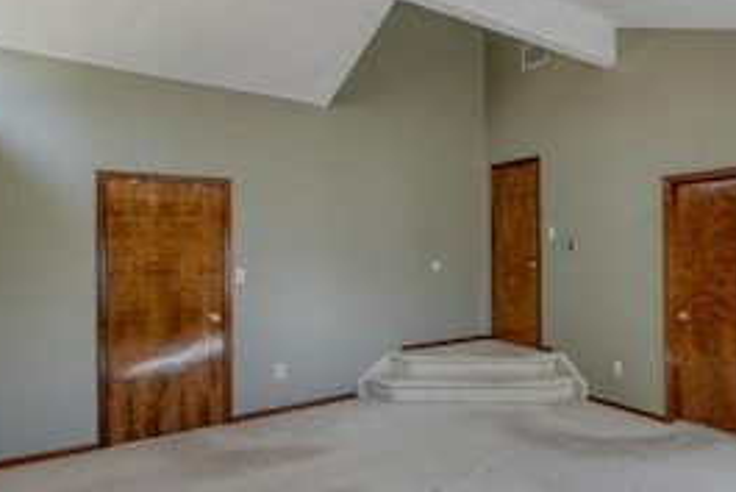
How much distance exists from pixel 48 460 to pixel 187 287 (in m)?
1.33

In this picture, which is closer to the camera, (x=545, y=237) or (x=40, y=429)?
(x=40, y=429)

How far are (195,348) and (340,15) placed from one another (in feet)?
8.56

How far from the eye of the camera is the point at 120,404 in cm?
496

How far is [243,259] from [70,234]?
3.61 feet

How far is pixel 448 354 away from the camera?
5.81 m

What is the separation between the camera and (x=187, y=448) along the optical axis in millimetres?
4703

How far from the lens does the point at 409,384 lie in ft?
17.9

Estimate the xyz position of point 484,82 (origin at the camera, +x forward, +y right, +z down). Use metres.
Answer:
(6.42, 1.25, -1.67)

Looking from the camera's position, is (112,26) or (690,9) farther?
(112,26)

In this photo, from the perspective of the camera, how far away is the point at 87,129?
4.86 metres

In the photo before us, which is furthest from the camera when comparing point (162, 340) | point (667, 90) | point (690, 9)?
point (162, 340)

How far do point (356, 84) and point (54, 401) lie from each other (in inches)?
126

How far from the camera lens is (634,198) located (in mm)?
4591

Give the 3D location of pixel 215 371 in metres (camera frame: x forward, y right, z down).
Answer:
(5.24, -1.01, 0.93)

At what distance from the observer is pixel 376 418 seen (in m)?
5.04

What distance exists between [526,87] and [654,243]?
2128 mm

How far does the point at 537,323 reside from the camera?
5.74 meters

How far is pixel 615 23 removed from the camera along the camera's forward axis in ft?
12.7

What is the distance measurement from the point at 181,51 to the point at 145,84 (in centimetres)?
43

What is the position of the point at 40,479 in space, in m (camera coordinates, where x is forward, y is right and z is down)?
(4.35, -1.76, 1.35)

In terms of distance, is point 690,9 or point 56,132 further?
point 56,132

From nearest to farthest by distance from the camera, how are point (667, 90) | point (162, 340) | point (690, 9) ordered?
point (690, 9)
point (667, 90)
point (162, 340)
